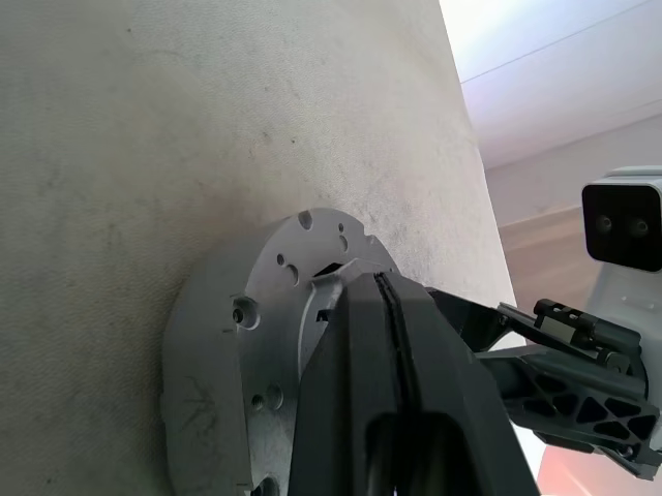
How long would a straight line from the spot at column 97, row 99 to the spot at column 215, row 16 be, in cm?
6.7
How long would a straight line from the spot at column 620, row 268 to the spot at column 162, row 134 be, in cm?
18.7
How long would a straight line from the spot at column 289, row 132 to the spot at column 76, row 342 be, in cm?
11.3
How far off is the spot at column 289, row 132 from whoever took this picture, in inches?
6.5
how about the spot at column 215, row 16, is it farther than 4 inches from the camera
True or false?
True
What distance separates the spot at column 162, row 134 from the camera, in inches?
4.4
